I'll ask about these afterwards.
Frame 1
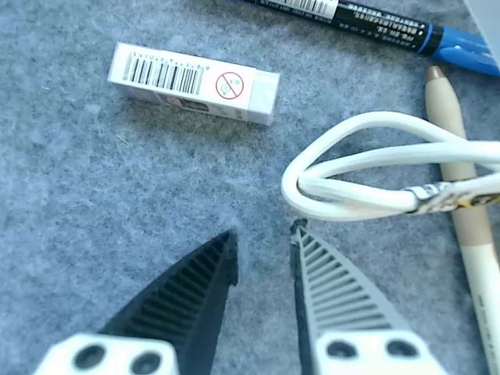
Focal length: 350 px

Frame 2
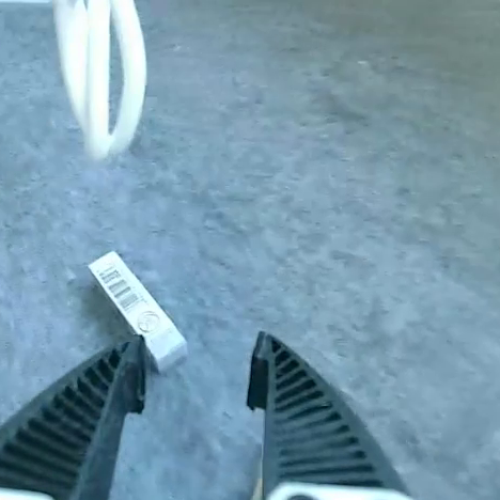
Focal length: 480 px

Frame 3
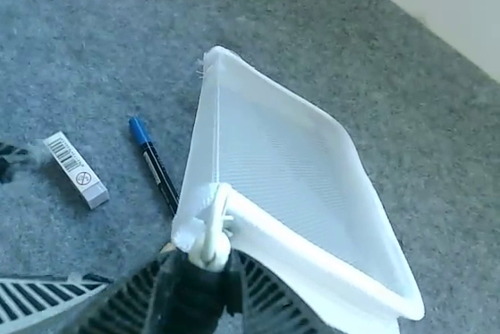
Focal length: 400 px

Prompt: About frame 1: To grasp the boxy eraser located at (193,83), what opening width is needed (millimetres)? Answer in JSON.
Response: {"estimate_mm": 19}

